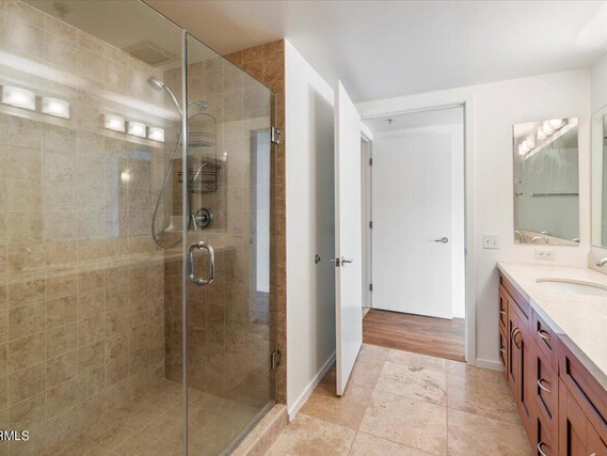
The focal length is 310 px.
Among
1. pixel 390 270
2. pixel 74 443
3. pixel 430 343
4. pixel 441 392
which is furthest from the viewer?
pixel 390 270

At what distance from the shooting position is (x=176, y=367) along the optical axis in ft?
5.32

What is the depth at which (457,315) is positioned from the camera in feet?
12.3

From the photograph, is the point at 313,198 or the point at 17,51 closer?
the point at 17,51

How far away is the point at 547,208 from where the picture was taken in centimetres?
238

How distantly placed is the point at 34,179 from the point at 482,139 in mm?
2919

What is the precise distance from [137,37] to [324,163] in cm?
145

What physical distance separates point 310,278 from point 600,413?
1573 mm

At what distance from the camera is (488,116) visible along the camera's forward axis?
2.53 m

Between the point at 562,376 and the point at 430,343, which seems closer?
the point at 562,376

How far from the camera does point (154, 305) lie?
1.79 m

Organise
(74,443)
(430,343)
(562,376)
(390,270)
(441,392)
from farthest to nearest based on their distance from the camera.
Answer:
(390,270), (430,343), (441,392), (74,443), (562,376)

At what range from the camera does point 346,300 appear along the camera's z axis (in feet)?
7.42

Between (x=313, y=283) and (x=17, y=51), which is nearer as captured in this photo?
(x=17, y=51)

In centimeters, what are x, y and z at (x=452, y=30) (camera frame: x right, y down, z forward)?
(83, -111, 179)

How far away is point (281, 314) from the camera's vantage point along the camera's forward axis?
1.90 m

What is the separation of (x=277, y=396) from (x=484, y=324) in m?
1.77

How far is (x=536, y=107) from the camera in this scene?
241cm

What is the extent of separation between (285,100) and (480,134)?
5.46 feet

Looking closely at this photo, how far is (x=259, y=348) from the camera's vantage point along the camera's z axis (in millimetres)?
1882

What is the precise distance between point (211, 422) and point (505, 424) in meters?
1.67

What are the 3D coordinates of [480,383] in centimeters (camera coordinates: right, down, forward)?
(128, 113, 232)

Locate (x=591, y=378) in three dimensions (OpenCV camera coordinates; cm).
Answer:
(81, 42, 91)
